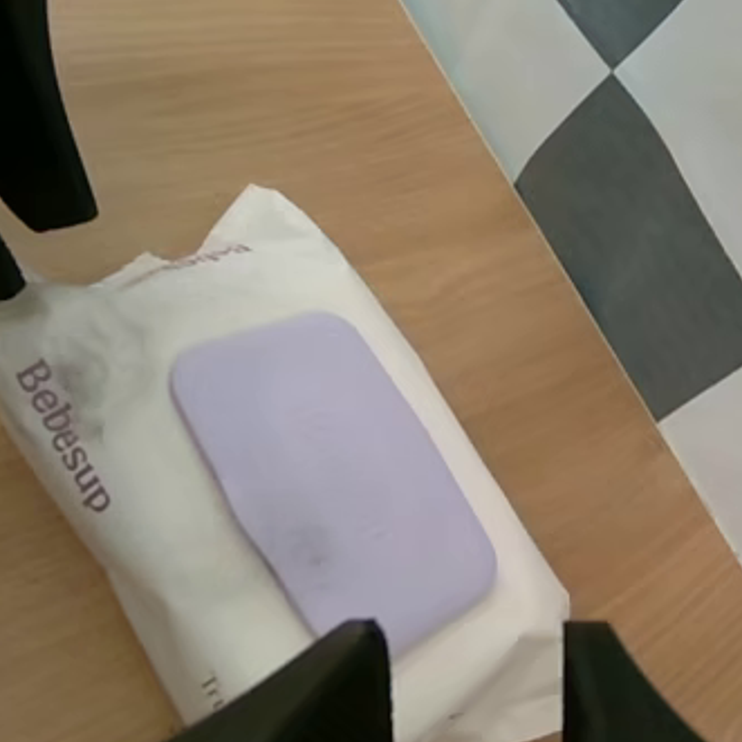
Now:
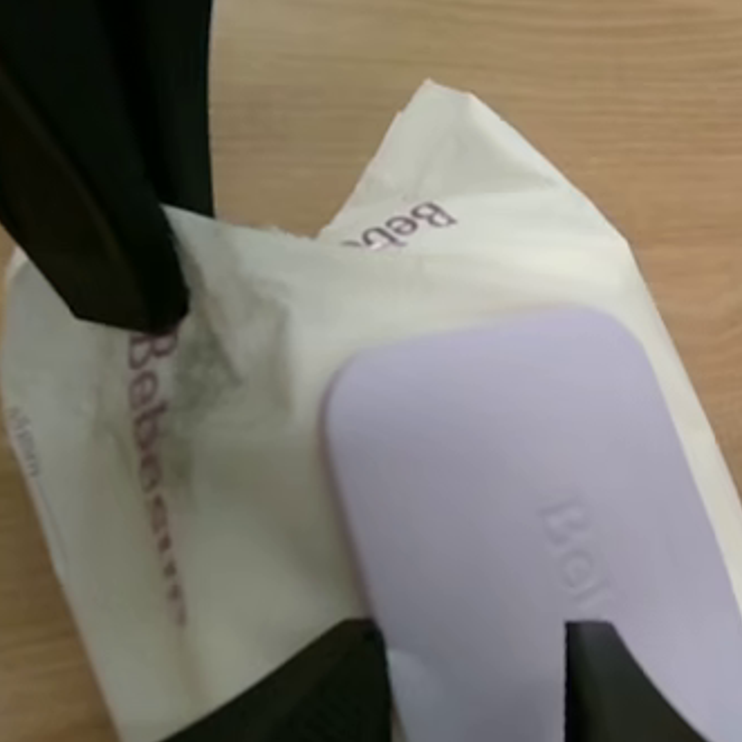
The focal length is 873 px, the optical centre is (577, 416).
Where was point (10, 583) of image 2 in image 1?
[18, 537]
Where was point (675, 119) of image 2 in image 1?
[371, 176]
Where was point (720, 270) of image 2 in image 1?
[427, 264]
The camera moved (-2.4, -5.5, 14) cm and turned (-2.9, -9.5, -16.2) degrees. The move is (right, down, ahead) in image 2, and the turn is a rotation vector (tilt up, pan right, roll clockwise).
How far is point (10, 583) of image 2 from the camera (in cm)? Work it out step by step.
Same point in image 1: (18, 537)
Lens distortion: too large to triangulate
Depth: about 17.3 cm
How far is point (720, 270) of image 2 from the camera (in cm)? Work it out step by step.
Same point in image 1: (427, 264)
Lens distortion: small
Corrected for the turn = (427, 264) rotated by (2.9, 9.5, 16.2) degrees = (625, 205)
Parallax in x = 625 - 720 = -95 px
Pixels from centre = 625 - 577 = 48 px
Depth = (focal length * move right - pixels from centre * move ahead) / parallax = (873 * (-2.4) - 48 * 14) / (-95) = (-2095.2 - 672) / (-95) = -2767.2 / (-95) = 29.1 cm
